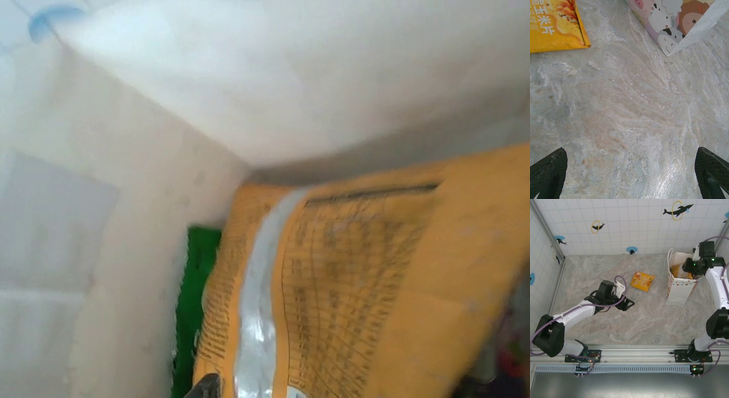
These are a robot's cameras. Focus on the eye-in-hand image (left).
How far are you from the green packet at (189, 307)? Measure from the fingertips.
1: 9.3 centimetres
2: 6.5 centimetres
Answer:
1: 9.3 centimetres
